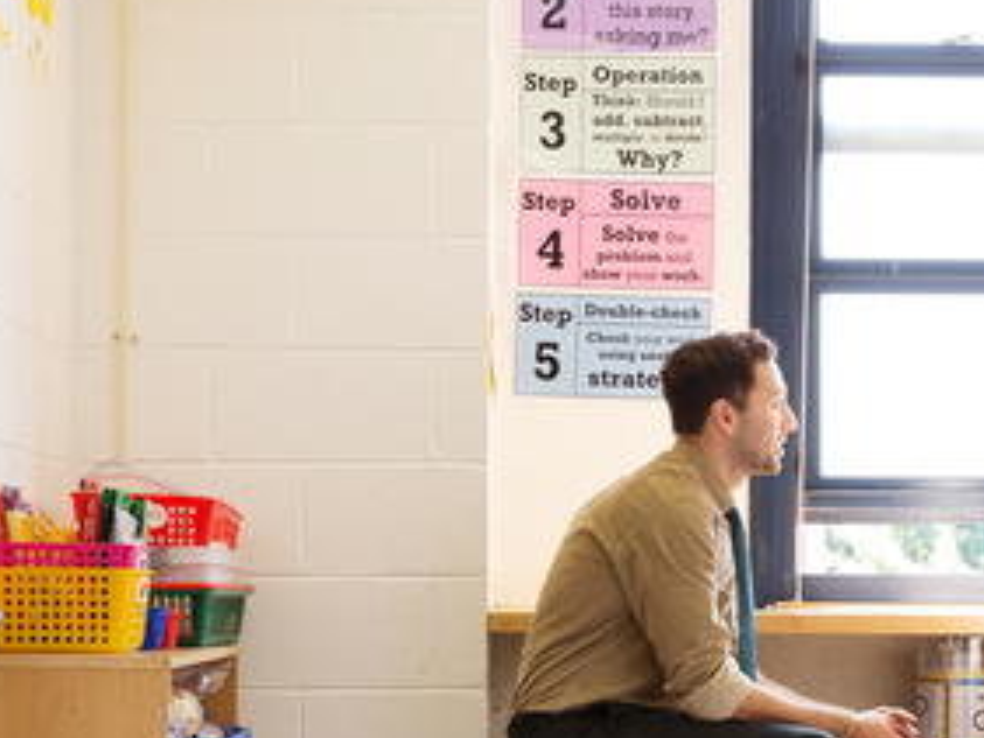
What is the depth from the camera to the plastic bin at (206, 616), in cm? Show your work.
Edge pixels: (150, 602), (247, 603)
Actual size across the view ≈ 17.5 cm
Size in the image = √((247 - 150)² + (603 - 602)²) = 97 px
Focal length ≈ 1770 px
Distance from the camera = focal length × actual size / size in the image = 1770 × 17.5 / 97 = 319.3 cm
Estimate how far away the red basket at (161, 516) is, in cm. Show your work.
Edge pixels: (74, 514), (240, 526)
Actual size across the view ≈ 30.7 cm
Size in the image = √((240 - 74)² + (526 - 514)²) = 166 px
Distance from the camera = focal length × actual size / size in the image = 1770 × 30.7 / 166 = 327.3 cm
